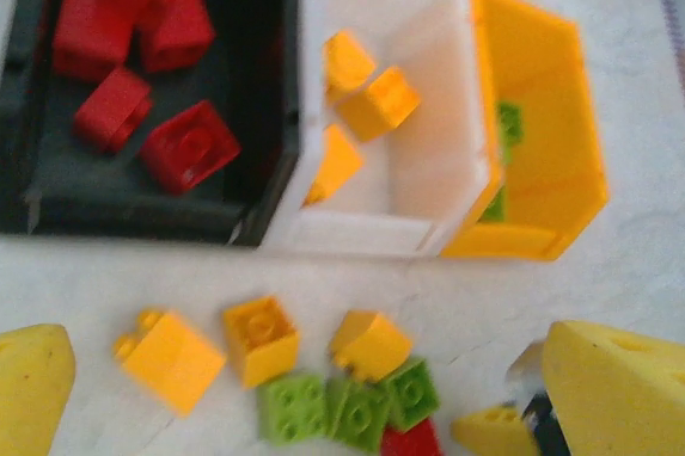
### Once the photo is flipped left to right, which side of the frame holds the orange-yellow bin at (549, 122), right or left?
left

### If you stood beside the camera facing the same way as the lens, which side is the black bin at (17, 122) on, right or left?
left

